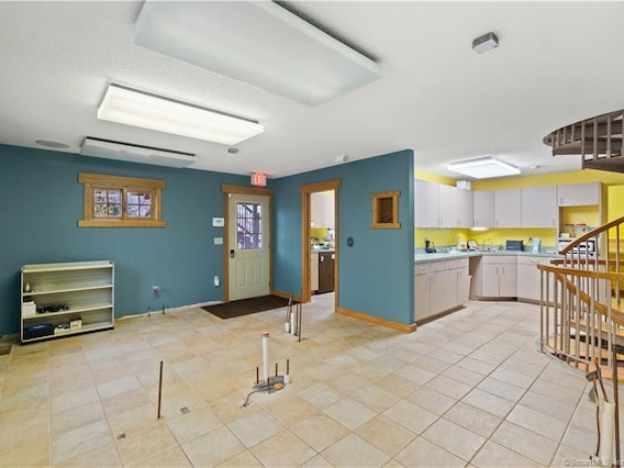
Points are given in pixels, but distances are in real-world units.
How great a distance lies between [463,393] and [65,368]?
3.64m

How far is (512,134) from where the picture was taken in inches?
146

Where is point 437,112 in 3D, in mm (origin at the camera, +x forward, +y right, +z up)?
(3017, 1145, 1107)

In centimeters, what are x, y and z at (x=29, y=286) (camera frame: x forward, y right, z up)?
(395, -349, -64)

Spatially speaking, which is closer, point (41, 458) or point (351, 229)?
point (41, 458)

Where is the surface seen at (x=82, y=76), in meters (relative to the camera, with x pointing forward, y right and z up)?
(2.26, -1.61, 1.11)

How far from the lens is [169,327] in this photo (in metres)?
4.40

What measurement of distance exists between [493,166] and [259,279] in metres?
4.50

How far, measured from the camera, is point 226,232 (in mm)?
5906

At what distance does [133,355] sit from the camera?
11.3ft

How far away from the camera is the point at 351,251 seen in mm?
5106

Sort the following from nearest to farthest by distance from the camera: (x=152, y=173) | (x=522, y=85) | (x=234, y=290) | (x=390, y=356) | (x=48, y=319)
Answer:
(x=522, y=85) < (x=390, y=356) < (x=48, y=319) < (x=152, y=173) < (x=234, y=290)

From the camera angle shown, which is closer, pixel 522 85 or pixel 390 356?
pixel 522 85

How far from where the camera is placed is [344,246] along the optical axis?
5.22 m

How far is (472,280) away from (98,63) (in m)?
6.49

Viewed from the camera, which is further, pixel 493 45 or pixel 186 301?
pixel 186 301

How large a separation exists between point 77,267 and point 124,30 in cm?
347

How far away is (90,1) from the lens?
153cm

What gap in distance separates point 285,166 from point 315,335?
2.72 meters

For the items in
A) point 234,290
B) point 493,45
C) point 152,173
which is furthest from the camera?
point 234,290

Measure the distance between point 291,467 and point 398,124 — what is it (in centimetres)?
301

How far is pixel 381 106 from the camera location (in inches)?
112

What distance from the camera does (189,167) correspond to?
5390 mm
